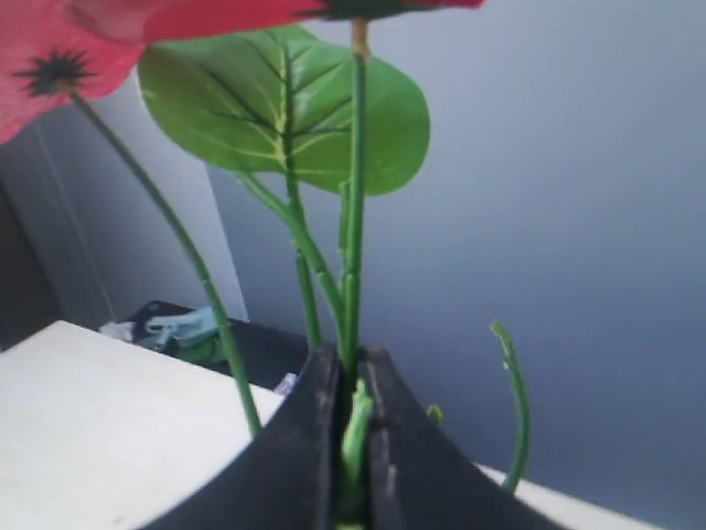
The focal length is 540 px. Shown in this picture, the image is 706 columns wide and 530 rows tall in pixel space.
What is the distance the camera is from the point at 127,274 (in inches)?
59.54

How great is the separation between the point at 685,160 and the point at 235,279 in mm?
888

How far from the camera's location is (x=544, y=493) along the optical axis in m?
0.490

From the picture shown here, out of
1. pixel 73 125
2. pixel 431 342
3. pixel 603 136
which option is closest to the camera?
pixel 603 136

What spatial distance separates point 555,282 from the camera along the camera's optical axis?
0.686 meters

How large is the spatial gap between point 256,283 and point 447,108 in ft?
2.035

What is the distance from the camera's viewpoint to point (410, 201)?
78.2 cm

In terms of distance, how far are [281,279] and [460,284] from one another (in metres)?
0.425

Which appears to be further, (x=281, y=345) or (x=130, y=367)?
(x=281, y=345)

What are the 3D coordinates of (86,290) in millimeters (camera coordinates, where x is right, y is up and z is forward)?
(-819, -138, 1692)

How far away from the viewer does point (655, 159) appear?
0.547 m

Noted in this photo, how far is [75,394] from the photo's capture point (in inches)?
28.41

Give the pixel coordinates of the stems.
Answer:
(353, 265)

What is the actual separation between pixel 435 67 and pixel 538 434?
0.551m

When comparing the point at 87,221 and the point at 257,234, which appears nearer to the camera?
the point at 257,234

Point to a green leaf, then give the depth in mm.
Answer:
(289, 105), 131 mm

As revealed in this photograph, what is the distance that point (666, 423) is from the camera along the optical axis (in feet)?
2.210

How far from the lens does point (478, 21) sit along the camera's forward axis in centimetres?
60.4

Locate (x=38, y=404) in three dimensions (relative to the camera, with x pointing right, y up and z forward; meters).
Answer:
(-0.408, -0.206, 0.714)
